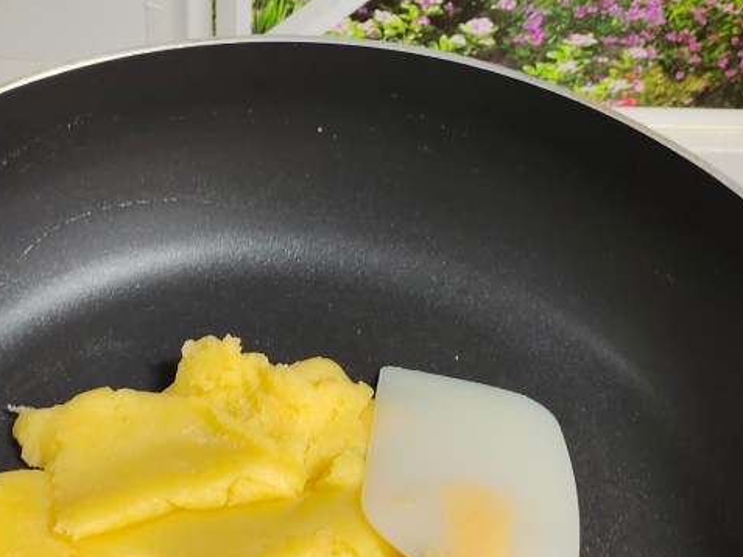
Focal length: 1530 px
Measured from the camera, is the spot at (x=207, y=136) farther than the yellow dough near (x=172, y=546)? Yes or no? Yes.
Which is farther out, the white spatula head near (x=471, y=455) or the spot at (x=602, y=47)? The more distant is the spot at (x=602, y=47).
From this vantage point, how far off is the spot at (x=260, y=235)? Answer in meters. It's roughly 0.458 m from the lens.
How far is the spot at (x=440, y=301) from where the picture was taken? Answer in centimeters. 44.7 cm.
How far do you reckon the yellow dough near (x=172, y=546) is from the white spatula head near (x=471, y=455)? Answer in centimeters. Estimated: 8.3 cm.
